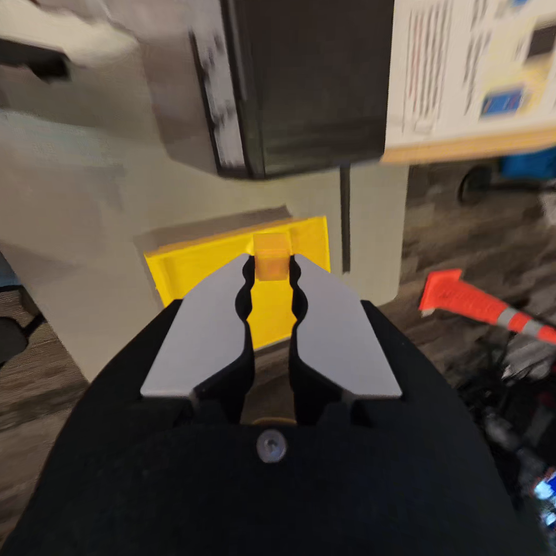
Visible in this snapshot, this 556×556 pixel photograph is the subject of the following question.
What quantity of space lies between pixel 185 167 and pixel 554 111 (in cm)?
45.6

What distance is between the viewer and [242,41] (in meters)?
0.194

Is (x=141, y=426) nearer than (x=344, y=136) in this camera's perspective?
Yes

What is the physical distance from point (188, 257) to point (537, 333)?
1843mm

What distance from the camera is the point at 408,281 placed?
67.11 inches

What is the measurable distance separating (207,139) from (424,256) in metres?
1.687

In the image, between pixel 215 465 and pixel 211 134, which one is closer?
pixel 215 465

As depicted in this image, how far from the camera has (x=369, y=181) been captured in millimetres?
530

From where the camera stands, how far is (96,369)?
1.520 ft

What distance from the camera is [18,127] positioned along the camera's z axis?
12.19 inches

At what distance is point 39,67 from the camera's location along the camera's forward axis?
19.4cm

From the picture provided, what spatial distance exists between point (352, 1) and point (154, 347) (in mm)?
311

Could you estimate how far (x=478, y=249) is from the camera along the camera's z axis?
6.072 feet

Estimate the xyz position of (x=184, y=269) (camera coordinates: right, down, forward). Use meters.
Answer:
(-0.175, -0.015, 0.453)

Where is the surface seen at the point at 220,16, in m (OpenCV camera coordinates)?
(-0.049, -0.220, 0.204)

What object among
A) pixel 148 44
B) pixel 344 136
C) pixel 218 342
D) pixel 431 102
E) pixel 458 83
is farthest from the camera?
pixel 148 44

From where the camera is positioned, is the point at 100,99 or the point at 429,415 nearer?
the point at 429,415

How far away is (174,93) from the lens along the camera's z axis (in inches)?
14.01

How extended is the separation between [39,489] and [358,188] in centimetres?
57.7

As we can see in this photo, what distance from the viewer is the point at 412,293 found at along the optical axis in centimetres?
176.9

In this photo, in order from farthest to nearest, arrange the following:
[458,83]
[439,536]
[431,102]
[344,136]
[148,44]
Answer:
[148,44] → [431,102] → [458,83] → [344,136] → [439,536]

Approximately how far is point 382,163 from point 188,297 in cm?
56.4

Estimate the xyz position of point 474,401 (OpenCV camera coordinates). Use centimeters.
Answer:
(203.2, 128.4, 257.3)
